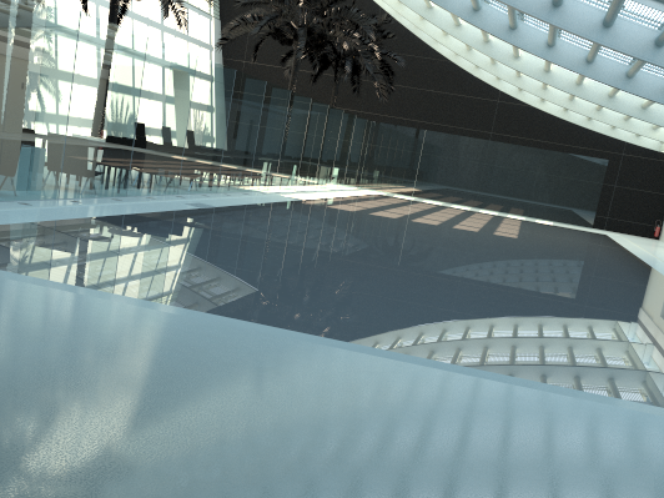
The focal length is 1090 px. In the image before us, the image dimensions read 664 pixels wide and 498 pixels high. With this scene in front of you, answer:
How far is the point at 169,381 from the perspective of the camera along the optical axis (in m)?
5.95

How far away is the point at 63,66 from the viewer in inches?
609

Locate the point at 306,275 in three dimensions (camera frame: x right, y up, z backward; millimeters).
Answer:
(-295, -305, -12477)

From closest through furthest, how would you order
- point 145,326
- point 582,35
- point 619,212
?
1. point 145,326
2. point 582,35
3. point 619,212

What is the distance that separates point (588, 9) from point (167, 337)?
15.2m

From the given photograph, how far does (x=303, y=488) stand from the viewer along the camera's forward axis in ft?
14.7

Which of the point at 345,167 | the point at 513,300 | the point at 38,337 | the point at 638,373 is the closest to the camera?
the point at 38,337

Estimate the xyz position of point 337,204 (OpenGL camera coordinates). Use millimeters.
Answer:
(127, 1166, -29977)

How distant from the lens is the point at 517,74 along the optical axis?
37.9 meters

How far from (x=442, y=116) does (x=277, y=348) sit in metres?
39.0

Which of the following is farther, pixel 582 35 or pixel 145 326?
pixel 582 35

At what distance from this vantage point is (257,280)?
11289mm

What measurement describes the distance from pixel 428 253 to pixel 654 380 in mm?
9263

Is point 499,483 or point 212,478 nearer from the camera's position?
point 212,478

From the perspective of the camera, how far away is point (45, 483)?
395 centimetres

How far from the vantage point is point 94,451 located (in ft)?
14.6

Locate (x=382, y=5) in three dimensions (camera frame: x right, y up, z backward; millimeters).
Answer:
(1911, 9473, -45389)

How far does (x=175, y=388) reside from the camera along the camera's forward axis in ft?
19.1

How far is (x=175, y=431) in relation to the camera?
16.3 ft

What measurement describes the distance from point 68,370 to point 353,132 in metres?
35.8

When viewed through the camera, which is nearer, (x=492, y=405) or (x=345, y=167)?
(x=492, y=405)

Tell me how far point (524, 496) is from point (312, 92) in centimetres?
4231

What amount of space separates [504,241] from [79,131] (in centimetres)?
1246
